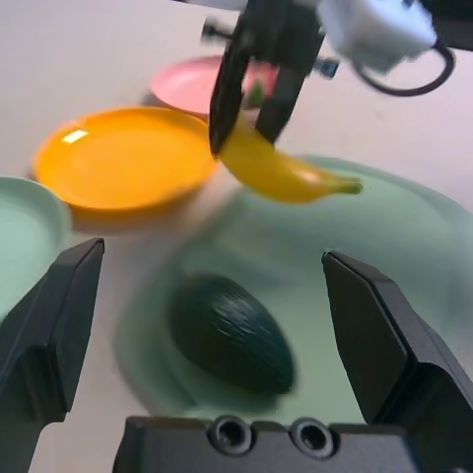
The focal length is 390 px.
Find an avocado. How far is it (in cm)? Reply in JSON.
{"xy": [224, 330], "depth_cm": 21.9}
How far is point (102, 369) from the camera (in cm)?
27.0
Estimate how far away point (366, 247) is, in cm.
32.2
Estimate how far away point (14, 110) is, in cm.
53.9
